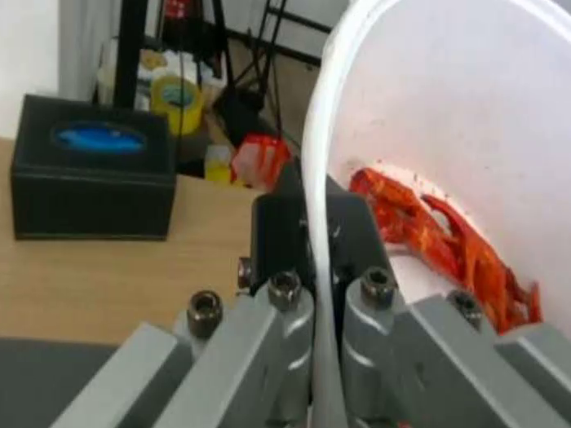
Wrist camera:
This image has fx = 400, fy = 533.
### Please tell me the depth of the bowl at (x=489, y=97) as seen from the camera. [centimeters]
21.8

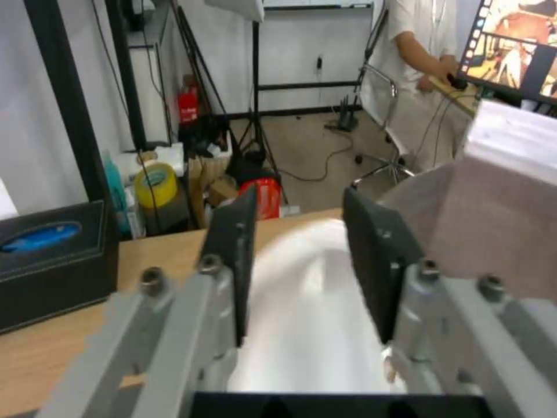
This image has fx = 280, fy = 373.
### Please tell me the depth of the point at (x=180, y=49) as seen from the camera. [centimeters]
241.6

